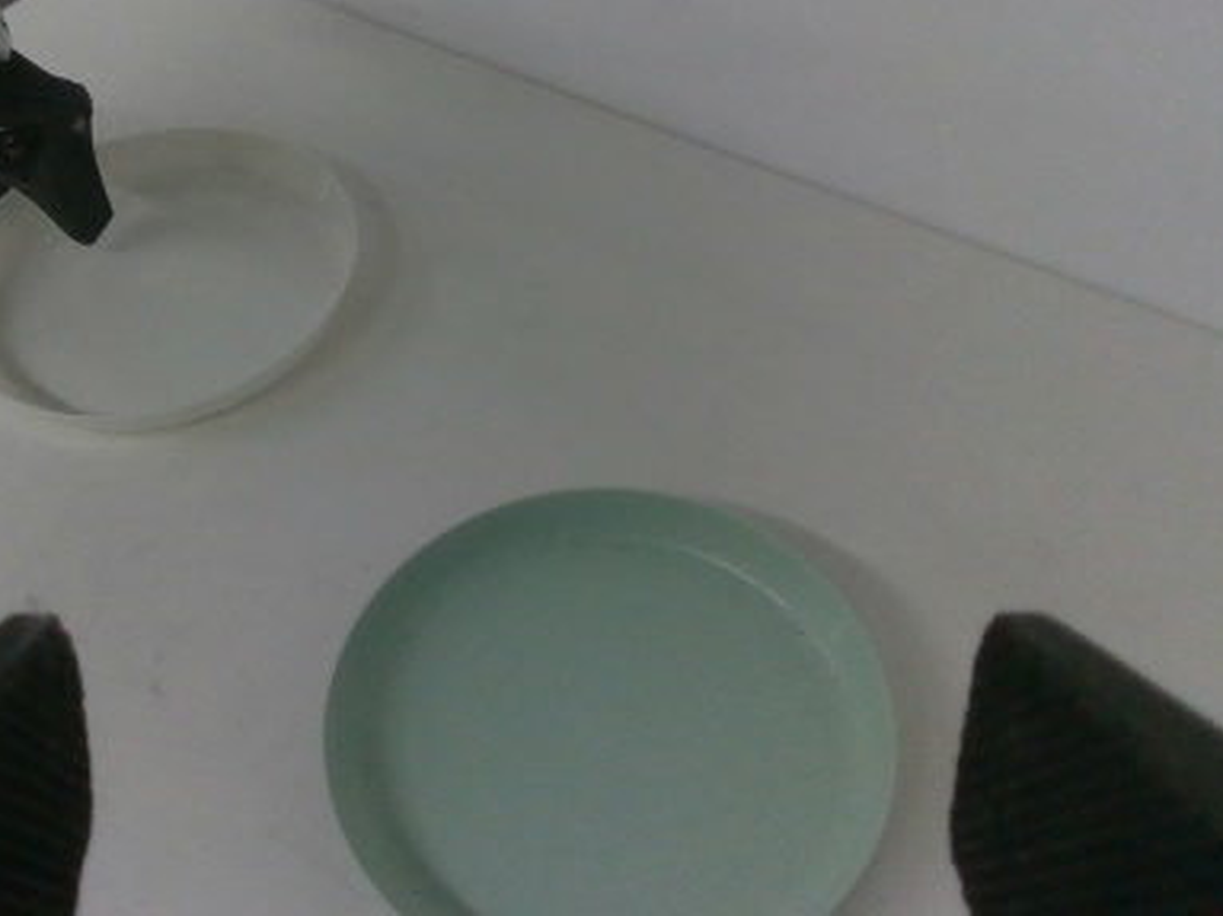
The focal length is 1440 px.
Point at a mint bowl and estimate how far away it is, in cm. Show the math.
Position in the image: (614, 706)
Endpoints: (330, 702), (892, 702)
Size in pixels = 892 − 330 = 562 px
Actual size ≈ 18.8 cm
Distance from the camera = focal length × actual size ÷ size in pixels = 1440 × 18.8 ÷ 562 = 48.2 cm
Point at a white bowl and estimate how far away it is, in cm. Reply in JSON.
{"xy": [177, 276], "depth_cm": 65.8}
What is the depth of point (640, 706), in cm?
49.6
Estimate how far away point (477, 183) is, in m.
0.69
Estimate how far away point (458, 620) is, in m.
0.52
